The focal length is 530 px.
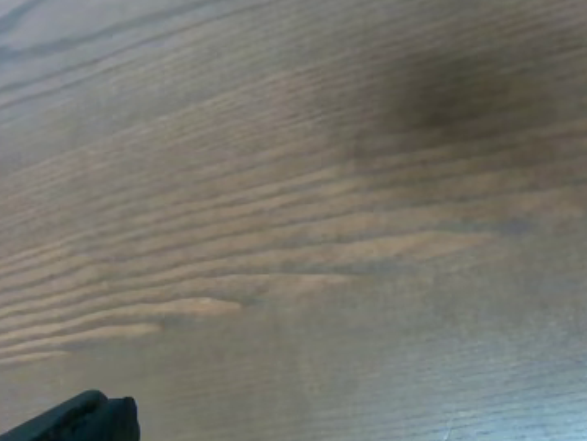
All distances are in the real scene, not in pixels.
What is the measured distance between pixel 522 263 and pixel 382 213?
0.08 meters

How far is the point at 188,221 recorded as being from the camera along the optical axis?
0.36 m

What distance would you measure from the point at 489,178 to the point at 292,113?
0.427 feet

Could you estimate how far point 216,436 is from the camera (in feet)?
1.07

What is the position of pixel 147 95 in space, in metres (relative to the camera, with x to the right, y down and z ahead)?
(-0.099, -0.086, 0.390)

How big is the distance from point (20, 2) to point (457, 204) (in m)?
0.39

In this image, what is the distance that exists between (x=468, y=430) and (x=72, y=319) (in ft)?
0.90

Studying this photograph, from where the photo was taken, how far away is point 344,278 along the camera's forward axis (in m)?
0.31

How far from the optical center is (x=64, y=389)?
14.95 inches

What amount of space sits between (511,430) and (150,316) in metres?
0.23

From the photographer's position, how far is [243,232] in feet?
1.12

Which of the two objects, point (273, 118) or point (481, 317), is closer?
point (481, 317)

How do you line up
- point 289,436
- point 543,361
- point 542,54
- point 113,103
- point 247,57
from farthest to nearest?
point 113,103, point 247,57, point 289,436, point 542,54, point 543,361

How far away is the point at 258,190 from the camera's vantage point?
34.0 centimetres

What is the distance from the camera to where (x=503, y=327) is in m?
0.27

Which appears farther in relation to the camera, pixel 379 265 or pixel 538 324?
pixel 379 265

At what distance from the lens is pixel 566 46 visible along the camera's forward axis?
0.27 meters

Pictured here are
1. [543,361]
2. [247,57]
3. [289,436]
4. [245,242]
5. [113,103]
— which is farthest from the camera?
[113,103]

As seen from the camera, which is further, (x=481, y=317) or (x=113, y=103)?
(x=113, y=103)

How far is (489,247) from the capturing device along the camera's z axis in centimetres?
27.4

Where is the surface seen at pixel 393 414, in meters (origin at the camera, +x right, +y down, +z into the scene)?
(0.055, 0.106, 0.282)

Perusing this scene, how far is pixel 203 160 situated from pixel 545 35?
0.22 metres

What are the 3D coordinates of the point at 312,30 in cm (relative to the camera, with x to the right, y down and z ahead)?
(1.3, -12.1, 34.3)
